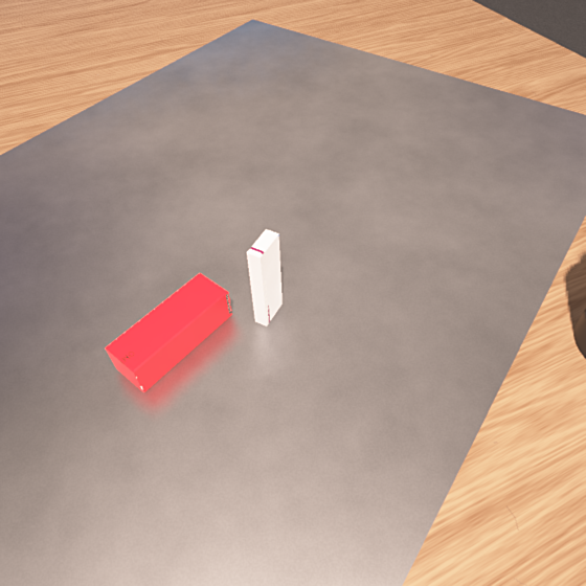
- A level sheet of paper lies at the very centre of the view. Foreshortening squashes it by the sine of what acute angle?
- 50°
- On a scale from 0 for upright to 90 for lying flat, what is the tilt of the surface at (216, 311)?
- 1°
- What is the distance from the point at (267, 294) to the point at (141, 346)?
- 6.8 centimetres
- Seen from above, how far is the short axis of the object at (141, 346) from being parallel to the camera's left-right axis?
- 40°
